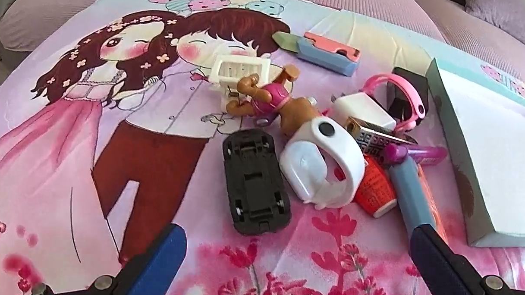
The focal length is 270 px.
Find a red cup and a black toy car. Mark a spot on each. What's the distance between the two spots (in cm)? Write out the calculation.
Red cup: pixel (377, 192), depth ≈ 17.4 cm
Black toy car: pixel (256, 182), depth ≈ 15.5 cm
Gap in the image plane ≈ 8.0 cm
Depth gap = 17.4 − 15.5 = 1.9 cm
Straight-line distance = √(gap in the image plane² + depth gap²) = √(8.0² + 1.9²) = 8.2 cm
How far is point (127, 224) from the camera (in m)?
0.14
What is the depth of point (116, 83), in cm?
21.6
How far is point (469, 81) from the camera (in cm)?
30.1
